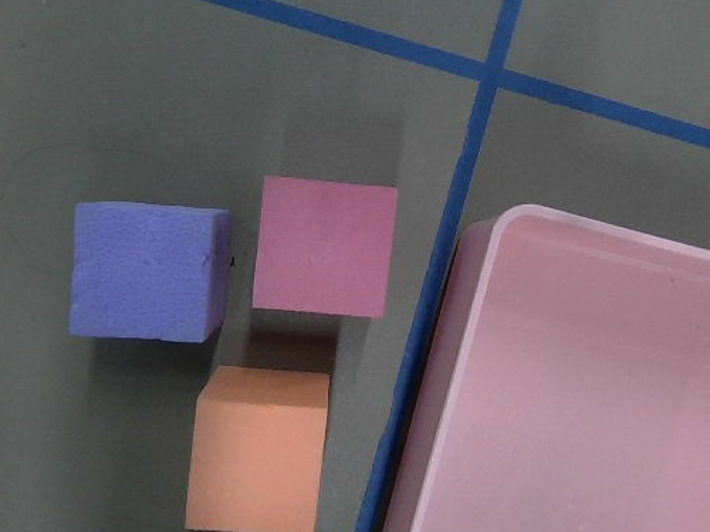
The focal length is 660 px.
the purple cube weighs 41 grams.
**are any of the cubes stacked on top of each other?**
no, they're all sitting separately on the grey surface.

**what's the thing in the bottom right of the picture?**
a pink plastic bin

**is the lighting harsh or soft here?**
soft, a bit dim

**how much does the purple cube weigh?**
the purple cube weighs 41 grams.

**How much deeper does the pink bin at pixel 607,412 sit in the image than the spot at pixel 440,385?**
74 millimeters.

